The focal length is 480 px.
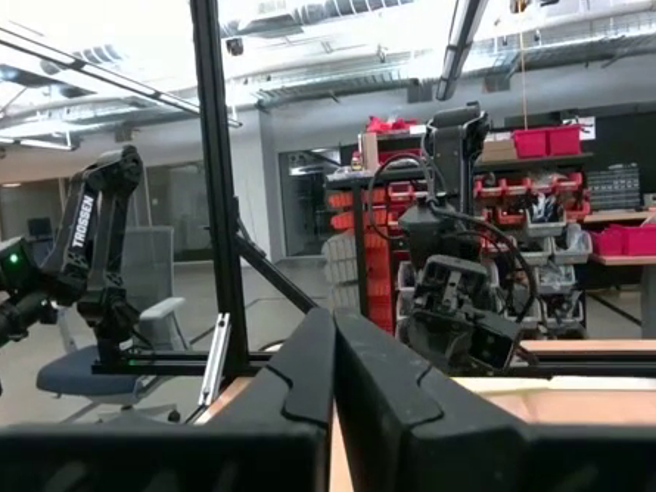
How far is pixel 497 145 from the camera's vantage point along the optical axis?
236.8 centimetres

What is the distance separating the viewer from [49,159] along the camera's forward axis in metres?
4.897

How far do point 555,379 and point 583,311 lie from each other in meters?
1.841

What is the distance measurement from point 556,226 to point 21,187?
513.7 cm

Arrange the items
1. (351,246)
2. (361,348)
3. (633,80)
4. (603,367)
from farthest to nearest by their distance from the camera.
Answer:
(633,80) > (351,246) > (603,367) > (361,348)

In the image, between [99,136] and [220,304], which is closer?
[220,304]

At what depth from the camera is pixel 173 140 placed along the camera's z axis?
505.6 centimetres

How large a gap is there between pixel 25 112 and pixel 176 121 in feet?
5.008

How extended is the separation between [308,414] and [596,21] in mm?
5280

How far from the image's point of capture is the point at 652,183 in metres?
3.959

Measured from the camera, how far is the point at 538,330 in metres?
2.361

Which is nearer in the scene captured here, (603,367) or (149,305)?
(603,367)

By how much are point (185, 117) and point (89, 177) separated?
4618 millimetres

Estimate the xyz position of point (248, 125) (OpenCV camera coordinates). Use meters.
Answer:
(-0.905, -1.346, 5.285)

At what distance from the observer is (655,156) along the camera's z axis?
399.8cm

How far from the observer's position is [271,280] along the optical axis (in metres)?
0.762

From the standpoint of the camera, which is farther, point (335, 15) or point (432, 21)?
point (432, 21)

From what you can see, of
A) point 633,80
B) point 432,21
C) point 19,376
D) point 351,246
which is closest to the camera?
point 351,246

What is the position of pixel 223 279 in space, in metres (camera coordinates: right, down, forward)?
(-0.170, 0.054, 0.758)

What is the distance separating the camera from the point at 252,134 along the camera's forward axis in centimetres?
529.2

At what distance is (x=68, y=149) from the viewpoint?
4920 millimetres

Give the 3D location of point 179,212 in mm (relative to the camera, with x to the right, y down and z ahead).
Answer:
(-1602, -354, 4977)

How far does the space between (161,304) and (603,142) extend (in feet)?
12.351
